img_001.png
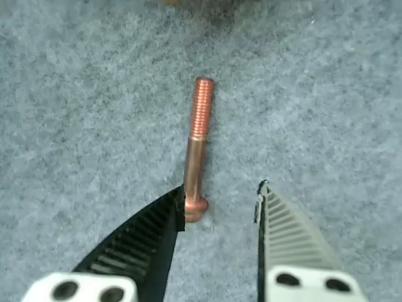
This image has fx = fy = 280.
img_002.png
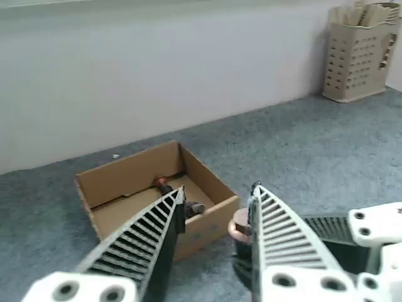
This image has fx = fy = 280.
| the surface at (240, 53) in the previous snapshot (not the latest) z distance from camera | 13.5 cm. |
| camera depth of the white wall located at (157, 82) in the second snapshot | 50.8 cm. |
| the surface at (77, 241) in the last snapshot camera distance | 34.6 cm. |
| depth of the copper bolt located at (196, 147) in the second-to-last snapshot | 14.4 cm. |
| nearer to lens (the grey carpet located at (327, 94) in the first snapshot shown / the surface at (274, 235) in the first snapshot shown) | The surface at (274, 235) in the first snapshot shown. |
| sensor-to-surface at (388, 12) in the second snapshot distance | 55.7 cm. |
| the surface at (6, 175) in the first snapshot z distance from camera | 16.8 cm. |
